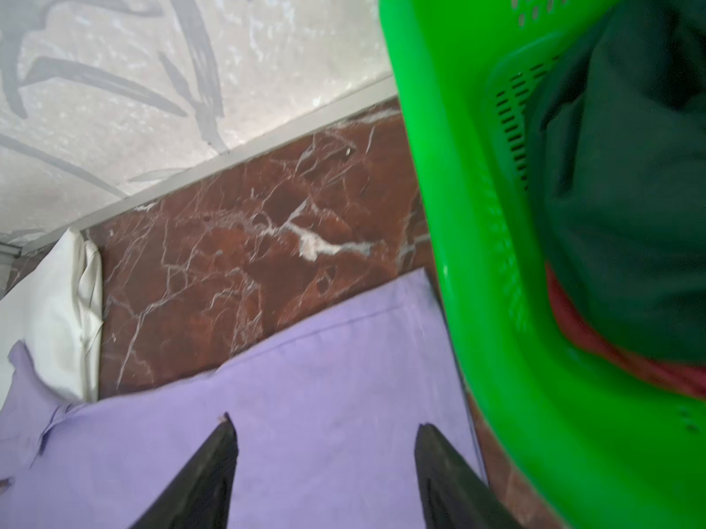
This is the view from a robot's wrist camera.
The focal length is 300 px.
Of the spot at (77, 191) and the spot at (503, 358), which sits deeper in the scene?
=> spot at (77, 191)
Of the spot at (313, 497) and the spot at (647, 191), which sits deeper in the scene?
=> spot at (313, 497)
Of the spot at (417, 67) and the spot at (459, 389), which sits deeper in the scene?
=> spot at (459, 389)
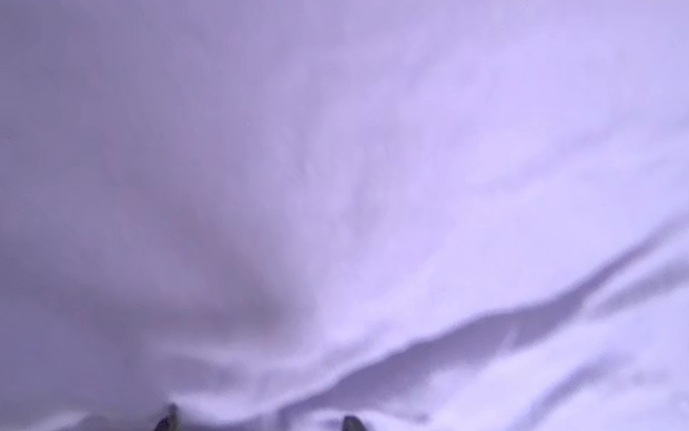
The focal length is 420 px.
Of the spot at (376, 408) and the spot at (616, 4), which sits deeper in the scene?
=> spot at (376, 408)
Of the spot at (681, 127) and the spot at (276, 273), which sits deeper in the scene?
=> spot at (681, 127)
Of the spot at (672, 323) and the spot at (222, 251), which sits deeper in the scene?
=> spot at (672, 323)
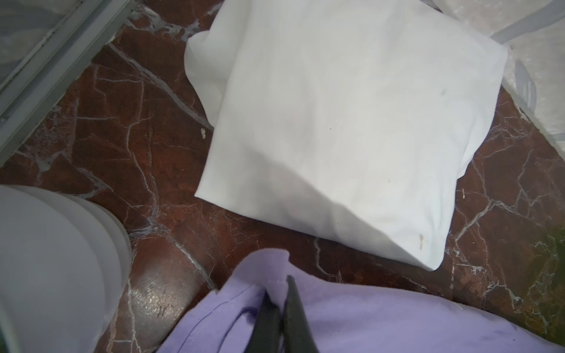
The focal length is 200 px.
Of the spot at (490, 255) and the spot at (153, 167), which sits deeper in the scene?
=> spot at (490, 255)
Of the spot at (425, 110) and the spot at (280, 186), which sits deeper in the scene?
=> spot at (425, 110)
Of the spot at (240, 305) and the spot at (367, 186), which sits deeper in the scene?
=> spot at (367, 186)
